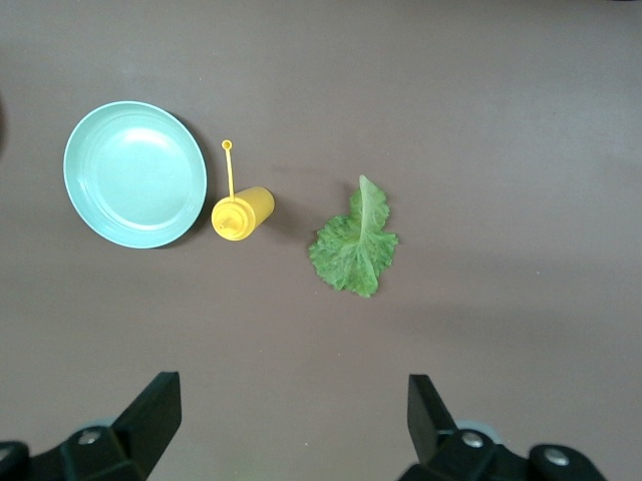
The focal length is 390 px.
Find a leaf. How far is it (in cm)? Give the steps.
Location: (353, 250)
Edge pixels: (329, 284), (389, 207)
Apparent span = √((389 − 329)² + (284 − 207)²) = 98 px
Actual span ≈ 14.1 cm
Distance from the camera = focal length × actual span / apparent span = 390 × 14.1 / 98 = 56.1 cm
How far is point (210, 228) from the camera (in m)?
0.56
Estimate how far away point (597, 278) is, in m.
0.56
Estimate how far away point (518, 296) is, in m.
0.57
